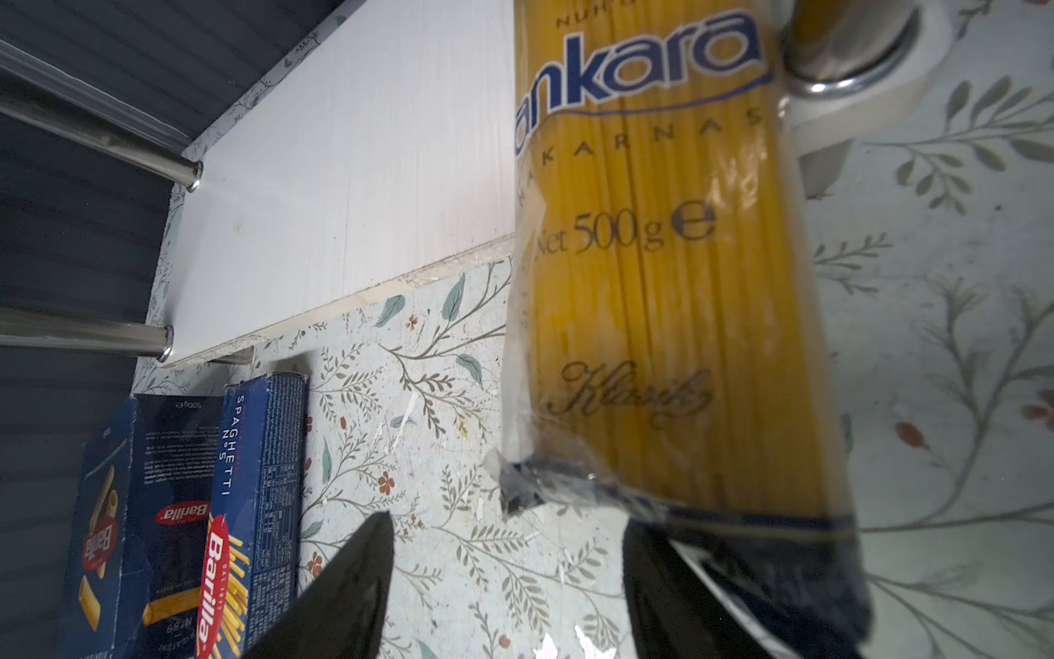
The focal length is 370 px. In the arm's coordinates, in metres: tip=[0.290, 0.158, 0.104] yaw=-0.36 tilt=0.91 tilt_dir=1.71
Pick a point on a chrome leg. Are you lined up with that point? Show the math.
Chrome leg: at (844, 40)
Where the gripper would land, going straight down: (610, 491)
Error right in the picture ~ 0.091 m
Error up in the picture ~ 0.108 m
Picture right, in the arm's axes = (cos(yaw), sin(yaw)) = (cos(-0.36), sin(-0.36)) = (0.936, -0.352)
Picture up, in the arm's axes = (-sin(yaw), cos(yaw)) = (0.352, 0.936)
Move = error right * picture right + error up * picture up = 0.091 * (0.936, -0.352) + 0.108 * (0.352, 0.936) = (0.123, 0.069) m
Target = tip + move = (0.290, 0.158) + (0.123, 0.069) = (0.413, 0.227) m
Distance to move = sqrt(0.123**2 + 0.069**2) = 0.141 m
Lined up (within 0.02 m)? 0.141 >= 0.02, so no
